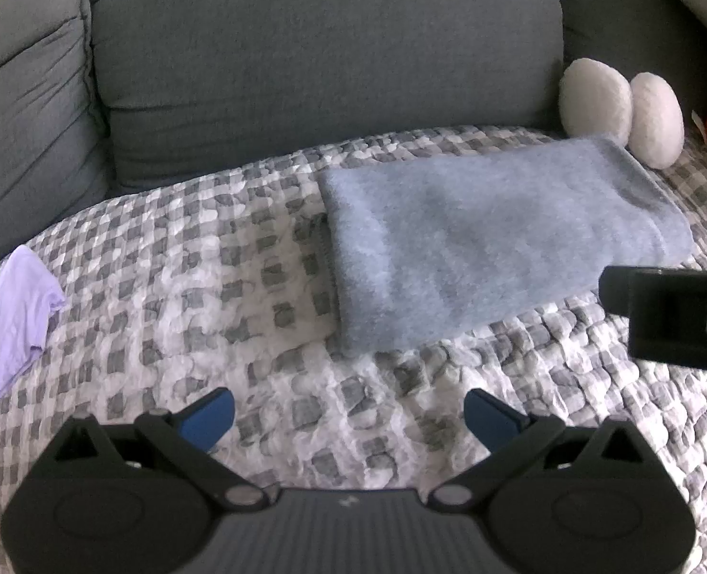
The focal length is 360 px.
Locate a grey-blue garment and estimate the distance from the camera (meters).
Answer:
[486, 237], 0.237 meters

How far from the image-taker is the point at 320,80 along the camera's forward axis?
34.0cm

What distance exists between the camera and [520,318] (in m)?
0.250

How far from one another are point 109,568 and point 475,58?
1.537 feet

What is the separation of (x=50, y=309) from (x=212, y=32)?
14.09 inches

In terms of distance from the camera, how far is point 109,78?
0.328 metres

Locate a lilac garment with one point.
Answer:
[4, 329]

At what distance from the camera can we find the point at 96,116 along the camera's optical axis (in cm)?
40.1

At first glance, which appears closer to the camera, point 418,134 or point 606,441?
point 606,441

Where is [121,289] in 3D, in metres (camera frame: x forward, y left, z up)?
(0.305, 0.233, 0.001)

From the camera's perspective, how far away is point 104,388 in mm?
240

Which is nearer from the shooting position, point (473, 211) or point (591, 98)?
point (473, 211)

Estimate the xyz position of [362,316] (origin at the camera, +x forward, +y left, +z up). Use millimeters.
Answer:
(214, -5, -18)

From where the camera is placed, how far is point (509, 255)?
225mm

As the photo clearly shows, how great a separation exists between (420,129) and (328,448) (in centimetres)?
36.8

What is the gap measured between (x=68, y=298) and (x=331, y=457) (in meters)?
0.344

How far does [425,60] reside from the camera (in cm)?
33.4

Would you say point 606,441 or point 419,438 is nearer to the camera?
point 606,441

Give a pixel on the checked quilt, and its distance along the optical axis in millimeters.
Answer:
[185, 296], 292 millimeters

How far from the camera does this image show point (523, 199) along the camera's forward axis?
255 millimetres
